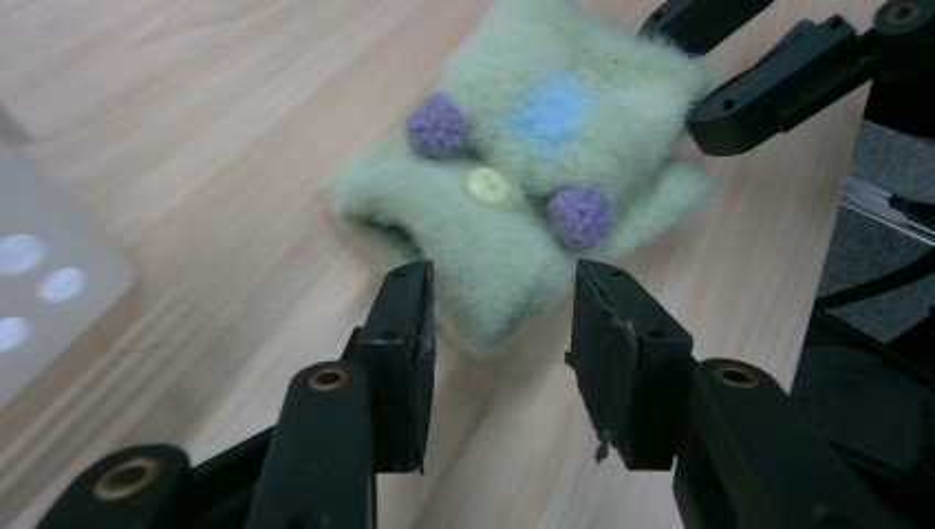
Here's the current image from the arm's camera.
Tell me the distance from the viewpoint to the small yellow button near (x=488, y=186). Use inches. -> ~4.4 in
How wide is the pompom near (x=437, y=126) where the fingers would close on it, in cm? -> ~1.4 cm
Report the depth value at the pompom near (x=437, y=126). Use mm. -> ~117 mm
